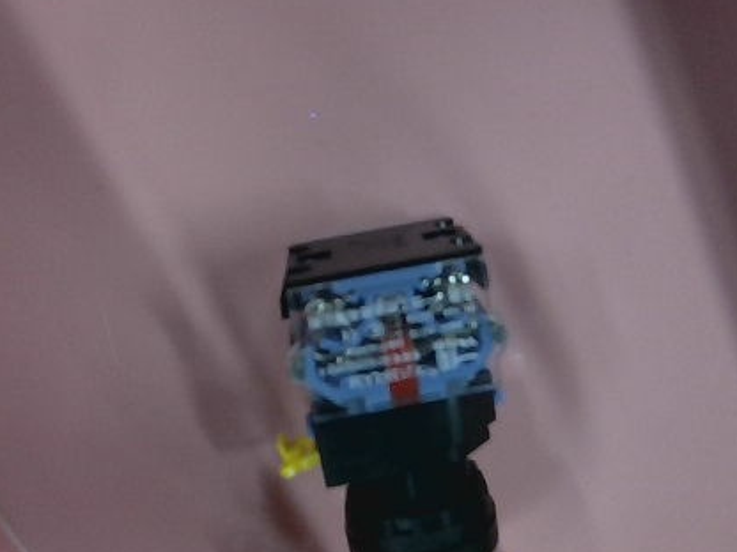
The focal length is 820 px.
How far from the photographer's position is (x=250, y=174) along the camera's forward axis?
5.95 inches

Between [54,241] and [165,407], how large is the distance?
0.128 feet

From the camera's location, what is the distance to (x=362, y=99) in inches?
5.88

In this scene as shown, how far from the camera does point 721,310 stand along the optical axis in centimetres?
16.9

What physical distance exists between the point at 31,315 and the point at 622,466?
0.414 ft

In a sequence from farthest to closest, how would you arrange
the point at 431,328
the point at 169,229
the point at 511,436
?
the point at 511,436, the point at 169,229, the point at 431,328

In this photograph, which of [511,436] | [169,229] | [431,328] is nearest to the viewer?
[431,328]

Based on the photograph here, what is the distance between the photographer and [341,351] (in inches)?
5.22

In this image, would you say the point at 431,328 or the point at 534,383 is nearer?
the point at 431,328

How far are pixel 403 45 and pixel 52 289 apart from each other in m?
0.079

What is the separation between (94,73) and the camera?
5.64 inches

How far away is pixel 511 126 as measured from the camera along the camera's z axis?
153mm

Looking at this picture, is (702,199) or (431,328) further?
(702,199)

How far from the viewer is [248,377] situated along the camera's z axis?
0.535ft

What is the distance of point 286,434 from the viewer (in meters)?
0.168

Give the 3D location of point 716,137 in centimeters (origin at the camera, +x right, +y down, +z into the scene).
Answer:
(6.6, -2.6, 15.8)

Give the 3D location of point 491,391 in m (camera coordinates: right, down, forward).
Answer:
(0.020, 0.019, 0.137)

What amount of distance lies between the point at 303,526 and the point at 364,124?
3.39 inches

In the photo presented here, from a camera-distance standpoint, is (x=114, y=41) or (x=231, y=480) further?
(x=231, y=480)

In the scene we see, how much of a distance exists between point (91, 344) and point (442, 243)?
0.071m

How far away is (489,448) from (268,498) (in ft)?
0.158

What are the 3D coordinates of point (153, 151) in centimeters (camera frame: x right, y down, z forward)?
(-3.9, -2.2, 14.8)

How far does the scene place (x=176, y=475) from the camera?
0.550 feet
